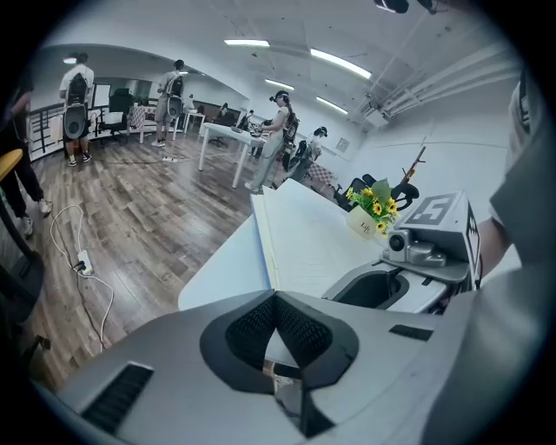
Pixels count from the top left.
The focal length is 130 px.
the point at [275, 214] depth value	28.5 centimeters
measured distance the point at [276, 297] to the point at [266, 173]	196.6 centimeters
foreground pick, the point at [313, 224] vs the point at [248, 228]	The point at [248, 228]
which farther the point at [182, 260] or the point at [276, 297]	The point at [182, 260]
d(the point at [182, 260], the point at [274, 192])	86.0 centimeters
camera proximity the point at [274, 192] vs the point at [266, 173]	The point at [274, 192]
